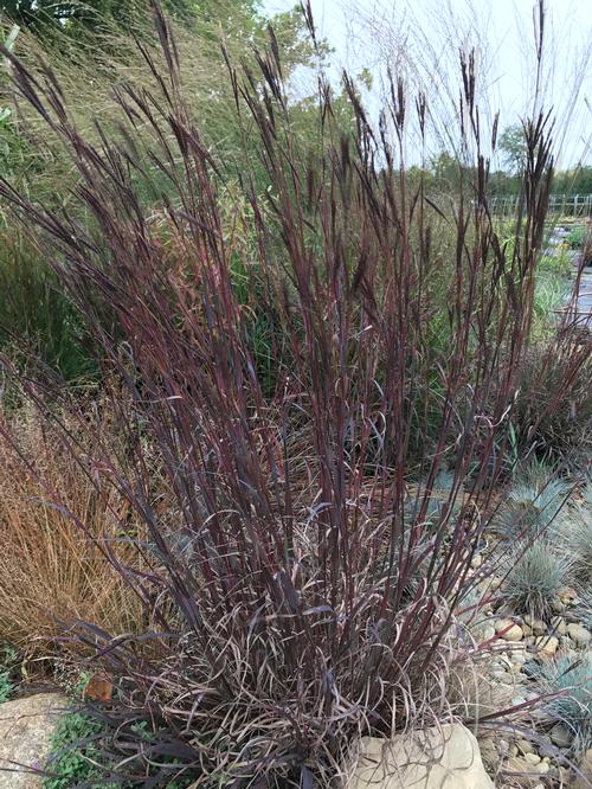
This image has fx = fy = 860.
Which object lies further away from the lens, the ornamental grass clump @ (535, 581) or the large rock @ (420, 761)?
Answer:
ornamental grass clump
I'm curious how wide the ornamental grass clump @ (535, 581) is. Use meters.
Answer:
0.23
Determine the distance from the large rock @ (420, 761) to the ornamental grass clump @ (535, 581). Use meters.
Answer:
0.96
